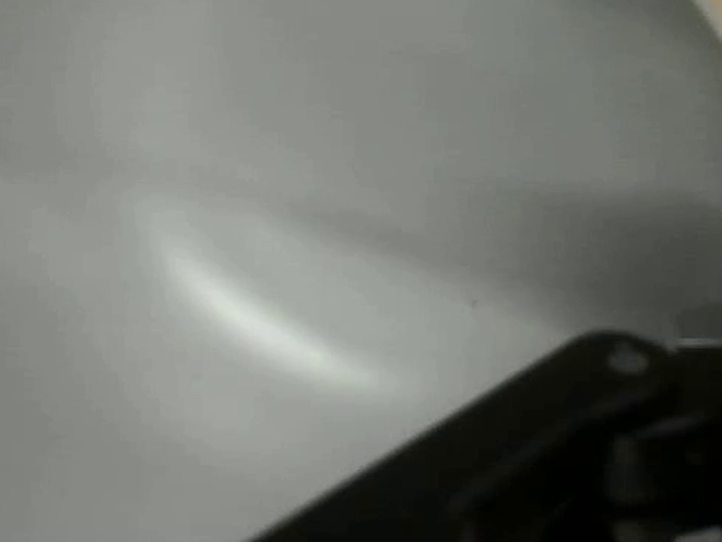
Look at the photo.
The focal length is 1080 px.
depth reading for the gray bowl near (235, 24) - 20.2 cm
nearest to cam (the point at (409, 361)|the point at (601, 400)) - The point at (601, 400)
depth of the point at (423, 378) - 23.0 cm
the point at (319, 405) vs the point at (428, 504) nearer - The point at (428, 504)
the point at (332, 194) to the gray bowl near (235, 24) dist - 3.8 cm
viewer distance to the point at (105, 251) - 23.0 cm
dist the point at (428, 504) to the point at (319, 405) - 13.7 cm
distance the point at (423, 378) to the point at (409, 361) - 0.5 cm
